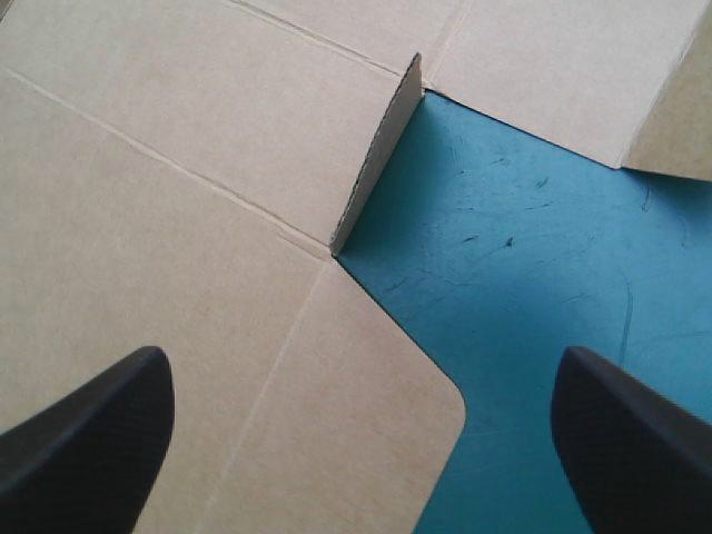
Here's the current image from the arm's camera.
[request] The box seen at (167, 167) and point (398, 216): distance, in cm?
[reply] 14.0
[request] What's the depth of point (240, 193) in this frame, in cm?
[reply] 30.7
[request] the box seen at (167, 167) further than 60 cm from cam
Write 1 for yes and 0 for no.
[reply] 0
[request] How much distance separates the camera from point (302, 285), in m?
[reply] 0.293
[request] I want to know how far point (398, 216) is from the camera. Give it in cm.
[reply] 28.2
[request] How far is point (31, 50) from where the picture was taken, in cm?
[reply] 35.4
